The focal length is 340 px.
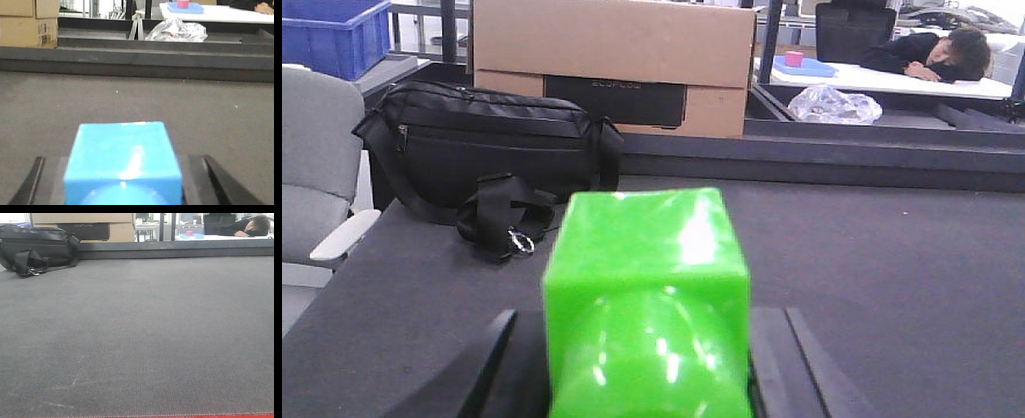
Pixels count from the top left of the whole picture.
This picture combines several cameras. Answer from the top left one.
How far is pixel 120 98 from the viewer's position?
832 millimetres

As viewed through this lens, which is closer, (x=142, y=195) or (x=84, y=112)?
(x=142, y=195)

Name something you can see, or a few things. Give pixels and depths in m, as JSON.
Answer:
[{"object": "white worktop", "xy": [245, 12], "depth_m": 2.145}, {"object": "blue block", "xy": [123, 188], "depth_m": 0.084}]

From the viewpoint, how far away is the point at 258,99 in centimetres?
85.7

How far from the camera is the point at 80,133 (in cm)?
10.8

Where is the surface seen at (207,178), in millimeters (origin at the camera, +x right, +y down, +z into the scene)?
(20, 22, 100)

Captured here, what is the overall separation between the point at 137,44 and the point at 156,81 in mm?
232

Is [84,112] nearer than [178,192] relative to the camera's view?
No

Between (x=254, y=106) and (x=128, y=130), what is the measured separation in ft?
2.510

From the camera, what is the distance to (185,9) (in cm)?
211.2

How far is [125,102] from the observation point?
810mm

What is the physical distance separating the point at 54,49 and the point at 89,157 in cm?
87.3

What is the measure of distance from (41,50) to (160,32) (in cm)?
80.2

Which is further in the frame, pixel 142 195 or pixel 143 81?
pixel 143 81

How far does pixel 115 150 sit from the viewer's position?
0.320ft

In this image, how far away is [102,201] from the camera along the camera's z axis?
8.1cm

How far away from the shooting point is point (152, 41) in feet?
3.669

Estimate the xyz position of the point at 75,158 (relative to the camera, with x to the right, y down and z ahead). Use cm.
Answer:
(-1.7, 1.6, 9.4)
